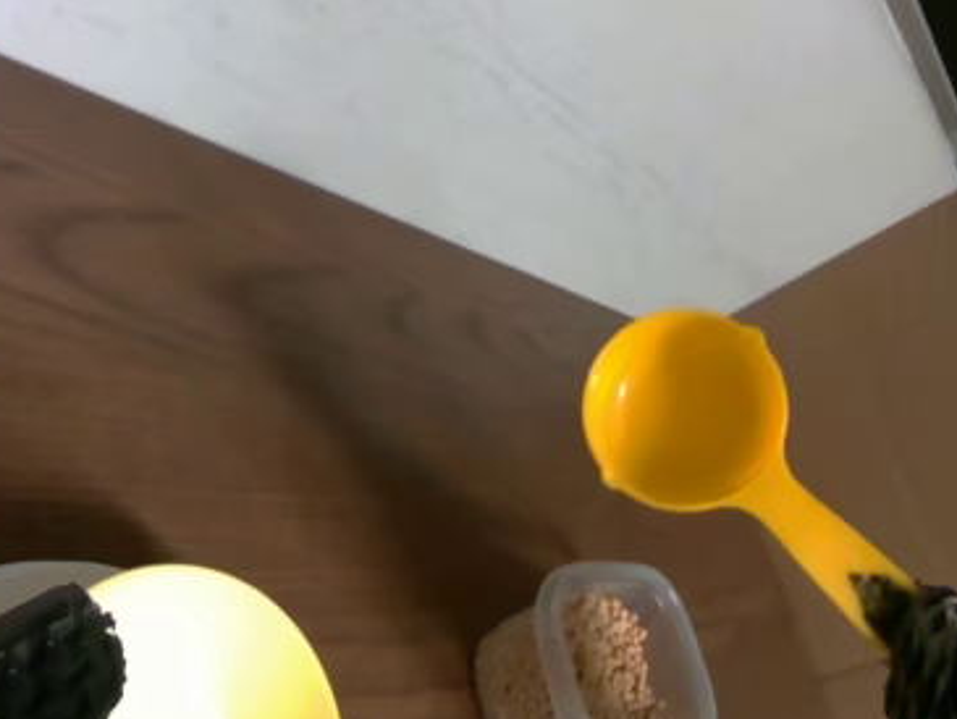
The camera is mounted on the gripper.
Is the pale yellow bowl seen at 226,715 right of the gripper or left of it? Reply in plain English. From the hand's current position, the pale yellow bowl seen at 226,715 is to the left.
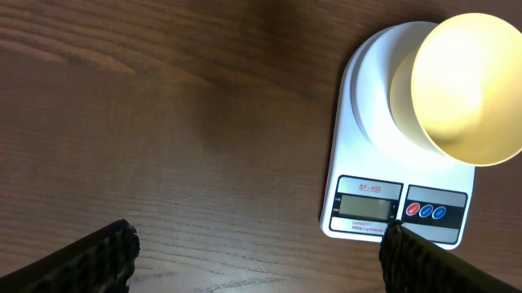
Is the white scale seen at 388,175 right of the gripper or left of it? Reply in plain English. From the hand's current position, the white scale seen at 388,175 is to the right.
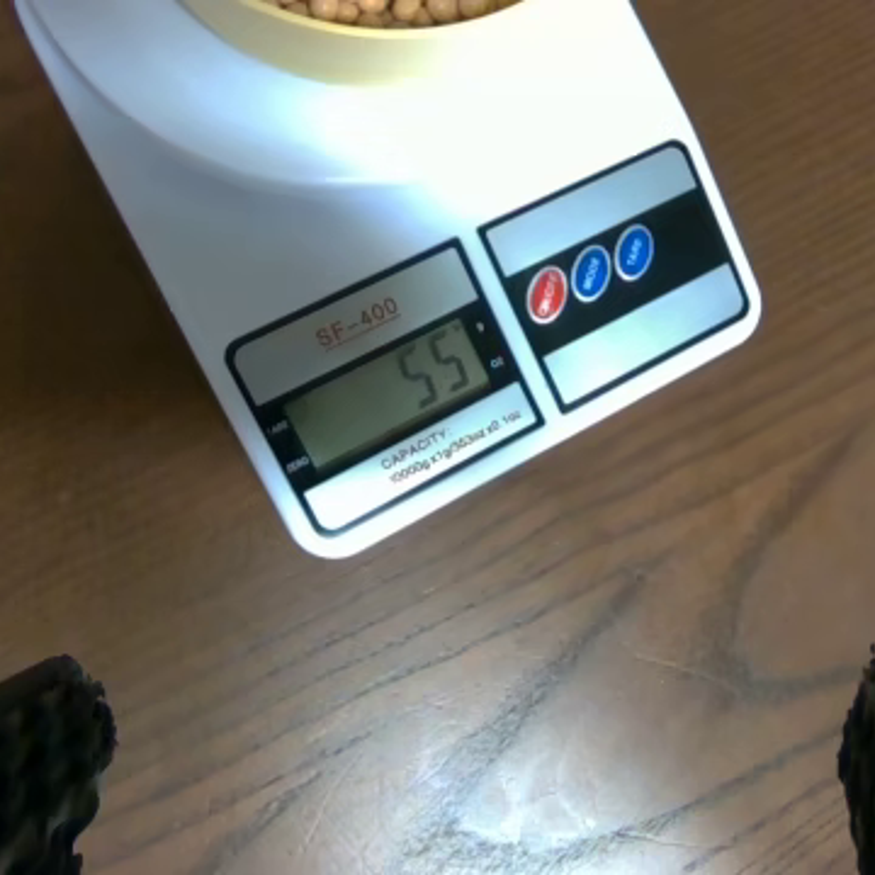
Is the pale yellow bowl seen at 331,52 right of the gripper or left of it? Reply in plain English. From the hand's current position, the pale yellow bowl seen at 331,52 is to the left.
